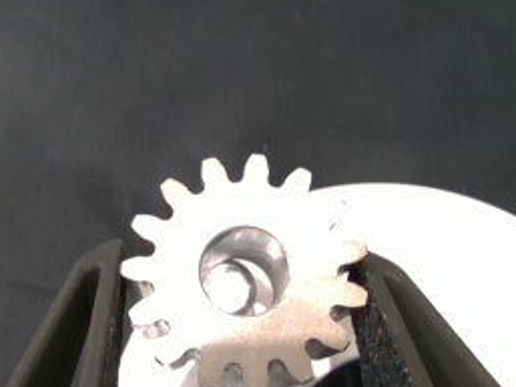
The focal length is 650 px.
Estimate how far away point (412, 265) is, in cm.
16.2
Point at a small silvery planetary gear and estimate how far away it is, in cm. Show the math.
Location: (284, 259)
Edge pixels: (169, 181), (312, 372)
Span in pixels = √((312 - 169)² + (372 - 181)²) = 239 px
True span ≈ 3.9 cm
Distance = focal length · true span / span in pixels = 650 · 3.9 / 239 = 10.6 cm
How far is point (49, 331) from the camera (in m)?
0.096
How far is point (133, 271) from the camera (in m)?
0.108
